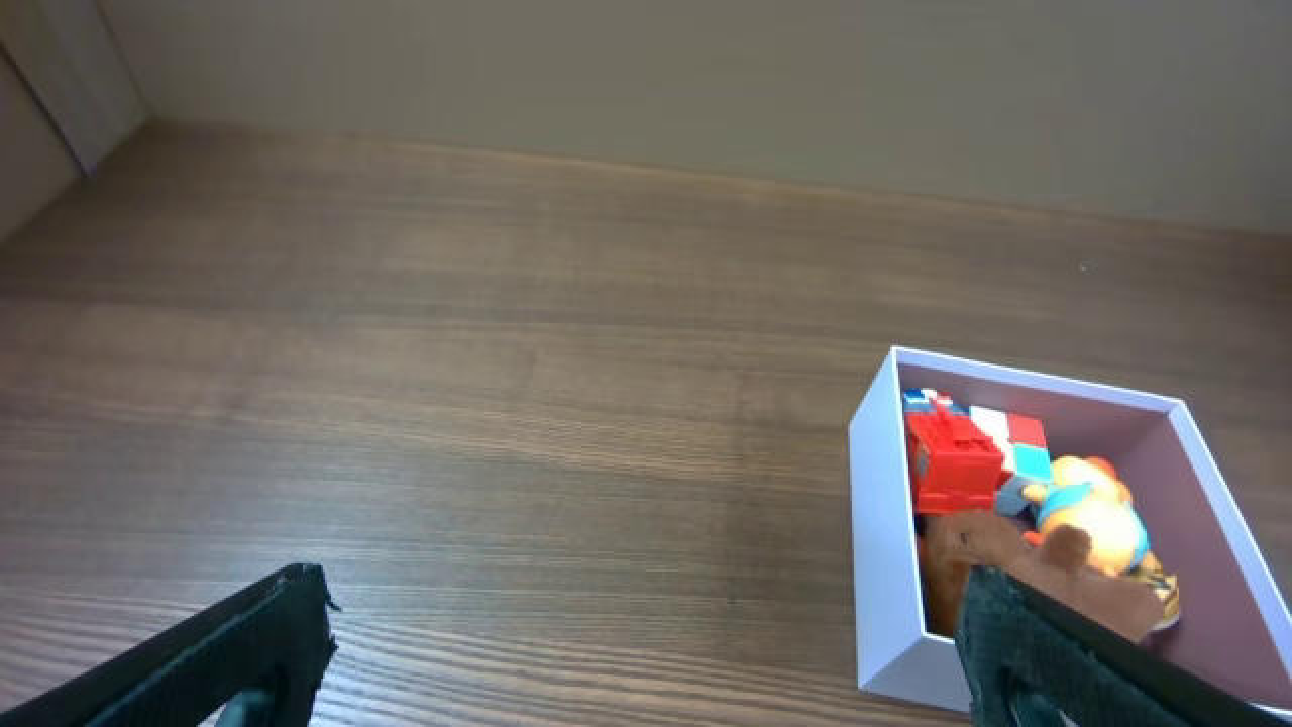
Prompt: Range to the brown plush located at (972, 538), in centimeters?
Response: 36.4 cm

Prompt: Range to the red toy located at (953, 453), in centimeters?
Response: 37.6 cm

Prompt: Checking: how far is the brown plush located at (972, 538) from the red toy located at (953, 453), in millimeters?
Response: 48 mm

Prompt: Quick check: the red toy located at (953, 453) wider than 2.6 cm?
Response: yes

